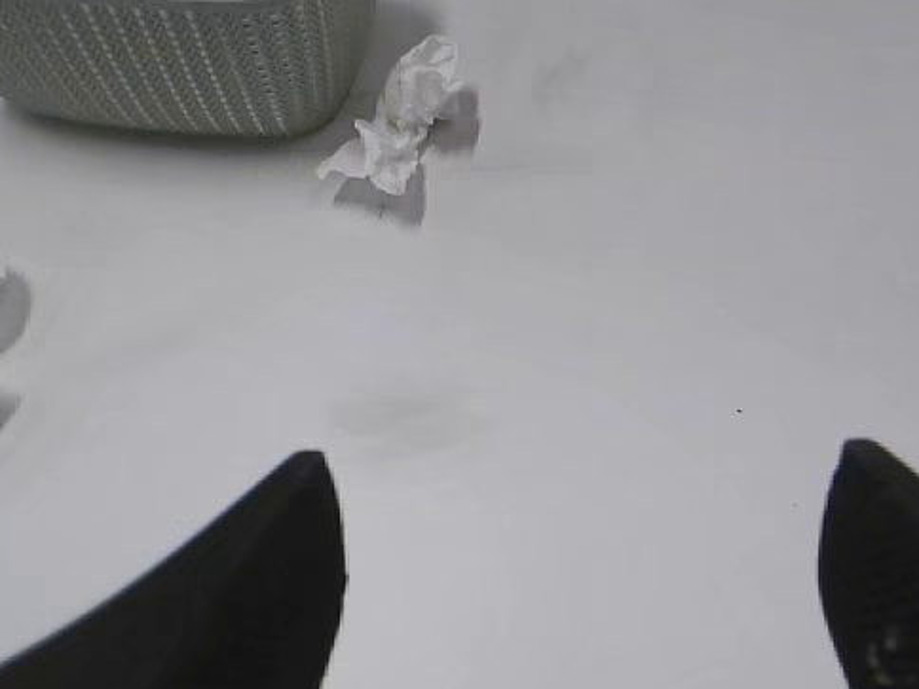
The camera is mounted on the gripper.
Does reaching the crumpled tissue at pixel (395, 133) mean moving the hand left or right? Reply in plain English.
Left, that's it.

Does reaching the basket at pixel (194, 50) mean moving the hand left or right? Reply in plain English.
Left, that's it.

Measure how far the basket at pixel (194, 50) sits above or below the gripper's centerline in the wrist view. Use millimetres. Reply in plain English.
15 mm up relative to the gripper axis.

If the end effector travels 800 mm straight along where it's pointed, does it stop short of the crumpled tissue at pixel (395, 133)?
No.

